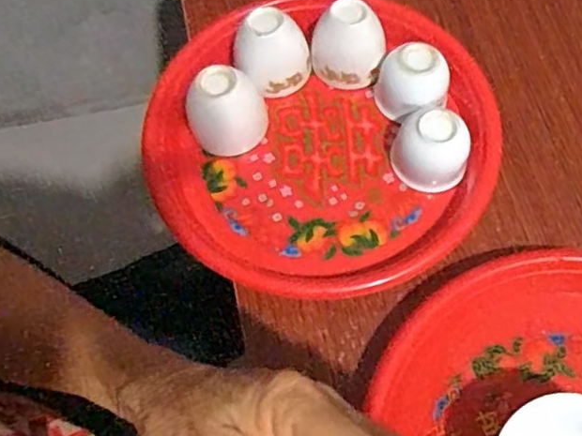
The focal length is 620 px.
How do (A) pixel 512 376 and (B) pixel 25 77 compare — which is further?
(B) pixel 25 77

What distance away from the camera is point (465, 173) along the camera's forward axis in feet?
1.41

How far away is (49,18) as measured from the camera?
0.96 meters

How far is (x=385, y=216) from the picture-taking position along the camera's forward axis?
0.43 metres

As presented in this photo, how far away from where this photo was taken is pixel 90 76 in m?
1.08

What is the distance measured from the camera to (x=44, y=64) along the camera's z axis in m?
1.04

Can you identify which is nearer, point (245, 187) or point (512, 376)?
point (512, 376)

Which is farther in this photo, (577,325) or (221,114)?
(221,114)

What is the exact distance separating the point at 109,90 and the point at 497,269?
89.1 cm

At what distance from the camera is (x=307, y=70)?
0.47 m

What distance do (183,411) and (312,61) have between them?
0.973ft

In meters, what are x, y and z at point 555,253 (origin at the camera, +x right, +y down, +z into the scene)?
(0.165, 0.022, 0.376)

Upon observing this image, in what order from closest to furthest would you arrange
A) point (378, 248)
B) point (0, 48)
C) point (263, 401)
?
1. point (263, 401)
2. point (378, 248)
3. point (0, 48)

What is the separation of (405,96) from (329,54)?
6.4 cm

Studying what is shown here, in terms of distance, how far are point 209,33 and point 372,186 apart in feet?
0.55

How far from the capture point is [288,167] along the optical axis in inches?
17.76

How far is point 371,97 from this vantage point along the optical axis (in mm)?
465

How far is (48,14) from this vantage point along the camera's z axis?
95.8cm

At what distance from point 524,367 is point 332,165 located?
0.19m

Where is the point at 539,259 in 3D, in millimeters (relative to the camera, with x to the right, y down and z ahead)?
(156, 26, 378)

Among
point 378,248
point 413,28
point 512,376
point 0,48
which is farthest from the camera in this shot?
point 0,48

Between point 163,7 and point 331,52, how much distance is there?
612 millimetres

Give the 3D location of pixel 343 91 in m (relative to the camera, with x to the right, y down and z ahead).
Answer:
(0.040, -0.097, 0.472)
